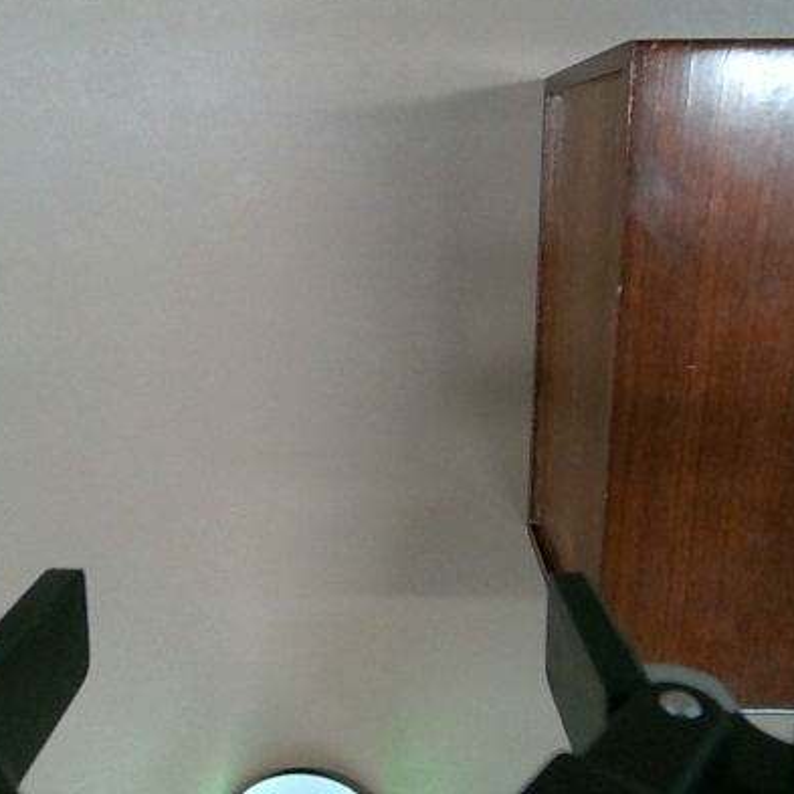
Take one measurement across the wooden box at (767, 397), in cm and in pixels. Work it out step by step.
Real span ≈ 34.0 cm
Edges: (767, 41), (767, 706)
Span in the image = 706 - 41 = 665 px
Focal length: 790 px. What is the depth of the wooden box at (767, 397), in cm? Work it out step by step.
Distance = focal length * real span / span in the image = 790 * 34.0 / 665 = 40.4 cm
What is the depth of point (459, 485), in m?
0.62
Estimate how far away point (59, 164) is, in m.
0.58
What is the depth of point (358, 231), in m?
0.58
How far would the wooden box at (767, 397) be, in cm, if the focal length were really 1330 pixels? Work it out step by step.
Distance = focal length * real span / span in the image = 1330 * 34.0 / 665 = 68.0 cm
